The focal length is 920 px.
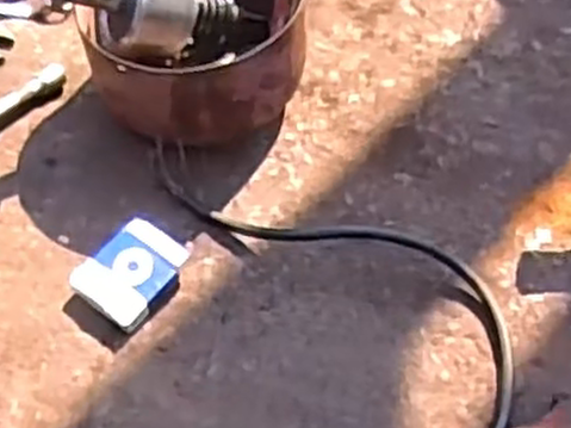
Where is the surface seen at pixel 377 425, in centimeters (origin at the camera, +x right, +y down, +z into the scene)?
(7.1, 16.4, 72.1)

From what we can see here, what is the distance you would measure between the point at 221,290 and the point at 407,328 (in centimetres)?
15.9

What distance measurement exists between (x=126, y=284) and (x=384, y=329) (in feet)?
0.713

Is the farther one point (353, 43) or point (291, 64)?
point (353, 43)

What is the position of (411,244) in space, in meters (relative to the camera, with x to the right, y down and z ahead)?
(0.110, 0.027, 0.814)

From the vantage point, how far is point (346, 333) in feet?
2.524

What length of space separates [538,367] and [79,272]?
388 millimetres

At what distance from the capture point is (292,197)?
0.844 meters

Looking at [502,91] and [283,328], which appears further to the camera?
[502,91]

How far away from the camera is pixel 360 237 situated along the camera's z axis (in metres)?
0.818

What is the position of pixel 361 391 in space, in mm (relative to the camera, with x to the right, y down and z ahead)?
(61, 142, 740)

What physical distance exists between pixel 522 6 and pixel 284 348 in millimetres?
467

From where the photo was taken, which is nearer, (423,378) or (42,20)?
(423,378)

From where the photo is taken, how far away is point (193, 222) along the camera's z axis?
32.27 inches

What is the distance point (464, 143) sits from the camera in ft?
2.888

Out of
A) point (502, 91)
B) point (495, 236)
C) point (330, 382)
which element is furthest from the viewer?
point (502, 91)

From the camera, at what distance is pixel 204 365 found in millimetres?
745

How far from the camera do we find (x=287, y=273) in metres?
0.795

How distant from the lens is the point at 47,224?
817 millimetres

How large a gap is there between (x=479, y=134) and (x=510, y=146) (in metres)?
0.031

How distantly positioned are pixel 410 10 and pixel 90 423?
0.537m

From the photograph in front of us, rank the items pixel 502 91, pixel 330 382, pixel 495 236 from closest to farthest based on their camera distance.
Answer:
pixel 330 382, pixel 495 236, pixel 502 91

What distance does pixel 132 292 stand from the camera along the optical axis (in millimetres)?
756
